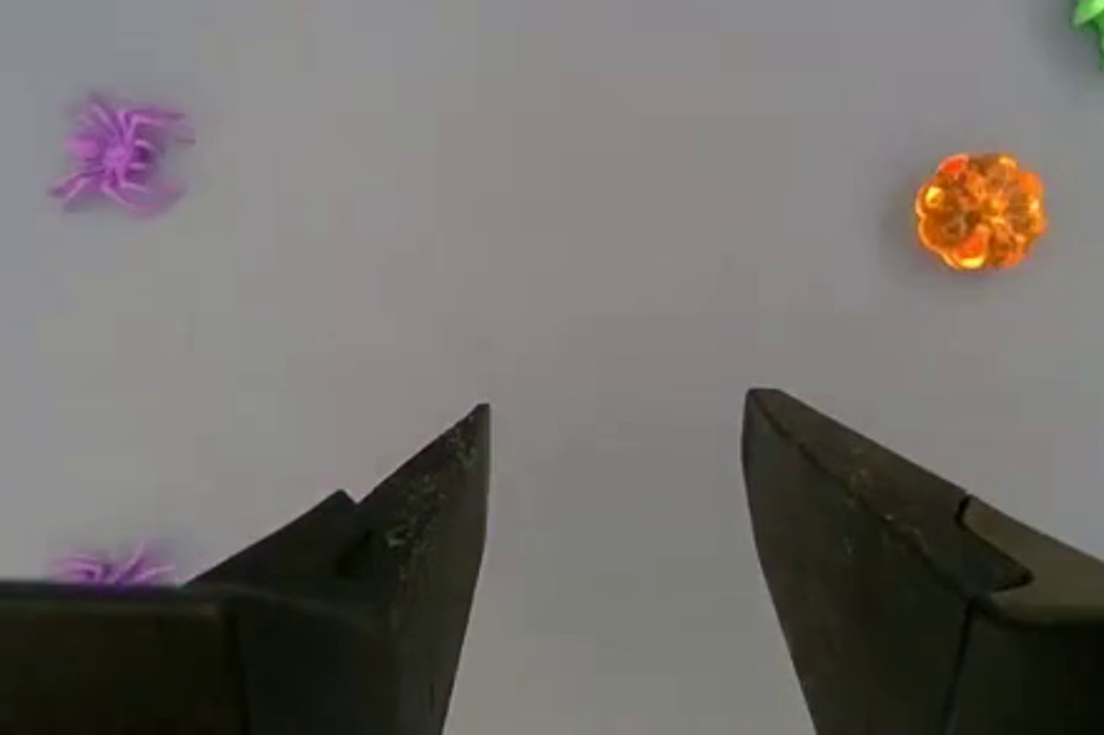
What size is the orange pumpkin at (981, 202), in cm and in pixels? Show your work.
True size ~ 2.3 cm
Endpoints: (981, 154), (981, 269)
Apparent size = 269 - 154 = 115 px
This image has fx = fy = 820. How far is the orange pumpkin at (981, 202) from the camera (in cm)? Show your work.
Depth = focal length * true size / apparent size = 820 * 2.3 / 115 = 16.4 cm
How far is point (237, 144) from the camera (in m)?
0.18
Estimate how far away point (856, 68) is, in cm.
17.1
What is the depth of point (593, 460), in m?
0.16
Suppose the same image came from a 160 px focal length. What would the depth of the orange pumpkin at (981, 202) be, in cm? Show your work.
Depth = focal length * true size / apparent size = 160 * 2.3 / 115 = 3.2 cm
